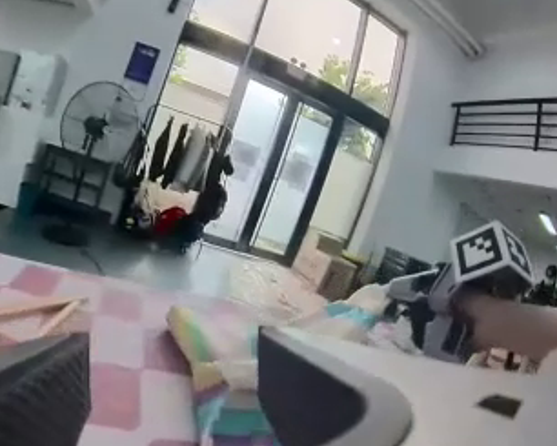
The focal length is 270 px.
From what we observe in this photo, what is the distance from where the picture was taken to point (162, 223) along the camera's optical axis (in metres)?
2.837

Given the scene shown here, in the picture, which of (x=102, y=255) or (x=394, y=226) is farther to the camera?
(x=394, y=226)

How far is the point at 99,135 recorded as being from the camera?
5.995 feet

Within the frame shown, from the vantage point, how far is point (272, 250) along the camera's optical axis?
419.8 cm

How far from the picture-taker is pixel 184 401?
0.255 meters

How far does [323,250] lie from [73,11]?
4.340 m

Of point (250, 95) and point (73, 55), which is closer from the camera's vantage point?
point (73, 55)

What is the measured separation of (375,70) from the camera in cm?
438.2

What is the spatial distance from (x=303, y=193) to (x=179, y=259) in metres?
2.202

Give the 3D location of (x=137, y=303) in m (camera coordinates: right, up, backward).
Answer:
(-0.213, -0.133, -0.387)

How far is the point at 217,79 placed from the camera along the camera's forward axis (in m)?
3.208

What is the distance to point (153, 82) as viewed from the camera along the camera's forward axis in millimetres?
2578

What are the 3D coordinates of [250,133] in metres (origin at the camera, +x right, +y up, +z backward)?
(-0.336, 1.197, -3.617)

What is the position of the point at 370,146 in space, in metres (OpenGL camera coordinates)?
(1.540, 1.207, -4.605)

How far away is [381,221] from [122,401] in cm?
475.2

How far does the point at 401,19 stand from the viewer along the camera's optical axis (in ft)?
13.651

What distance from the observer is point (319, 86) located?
3.865 m

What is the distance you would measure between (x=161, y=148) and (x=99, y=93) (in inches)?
35.20

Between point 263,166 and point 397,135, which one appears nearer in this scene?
point 263,166

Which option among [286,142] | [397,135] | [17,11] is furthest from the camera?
[397,135]

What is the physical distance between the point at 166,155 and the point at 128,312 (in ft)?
8.960

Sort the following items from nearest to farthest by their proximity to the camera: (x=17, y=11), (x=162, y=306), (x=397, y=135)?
(x=162, y=306) < (x=17, y=11) < (x=397, y=135)

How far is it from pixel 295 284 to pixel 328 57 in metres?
3.268
